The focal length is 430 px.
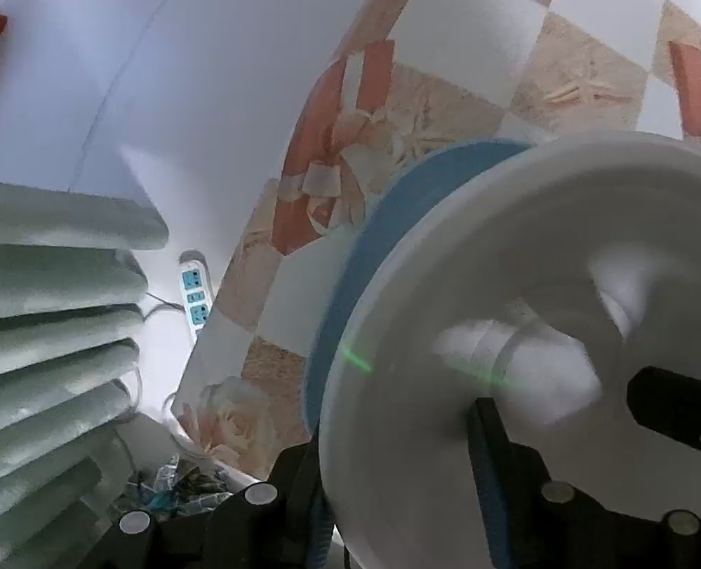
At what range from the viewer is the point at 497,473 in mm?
86

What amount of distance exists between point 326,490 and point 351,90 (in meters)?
0.17

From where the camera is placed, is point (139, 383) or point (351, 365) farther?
point (139, 383)

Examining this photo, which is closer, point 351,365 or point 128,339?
point 351,365

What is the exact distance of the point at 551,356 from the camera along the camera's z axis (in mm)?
131

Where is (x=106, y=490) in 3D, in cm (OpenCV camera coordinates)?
(-54.2, 42.6, 74.2)

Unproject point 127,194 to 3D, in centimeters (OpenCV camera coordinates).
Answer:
(-46.5, -18.6, 79.4)

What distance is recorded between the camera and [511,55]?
0.570 ft

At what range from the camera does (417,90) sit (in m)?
0.18

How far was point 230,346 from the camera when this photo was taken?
21.9cm

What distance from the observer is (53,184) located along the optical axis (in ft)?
2.66

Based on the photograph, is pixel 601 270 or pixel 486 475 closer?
pixel 486 475

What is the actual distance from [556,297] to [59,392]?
86.5 cm

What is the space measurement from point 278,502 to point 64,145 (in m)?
1.05

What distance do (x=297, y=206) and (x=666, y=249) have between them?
0.526ft

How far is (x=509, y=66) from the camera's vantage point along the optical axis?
0.571 feet

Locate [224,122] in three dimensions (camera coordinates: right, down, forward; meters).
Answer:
(-0.251, -0.312, 0.776)

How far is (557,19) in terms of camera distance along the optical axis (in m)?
0.17

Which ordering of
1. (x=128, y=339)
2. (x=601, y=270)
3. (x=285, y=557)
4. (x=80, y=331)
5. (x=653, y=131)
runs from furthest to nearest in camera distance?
1. (x=128, y=339)
2. (x=80, y=331)
3. (x=653, y=131)
4. (x=601, y=270)
5. (x=285, y=557)

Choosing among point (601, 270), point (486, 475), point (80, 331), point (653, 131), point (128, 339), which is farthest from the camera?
point (128, 339)

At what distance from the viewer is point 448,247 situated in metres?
0.08

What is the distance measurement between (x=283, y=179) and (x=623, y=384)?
0.591 feet

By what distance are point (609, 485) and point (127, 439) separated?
1.06 meters
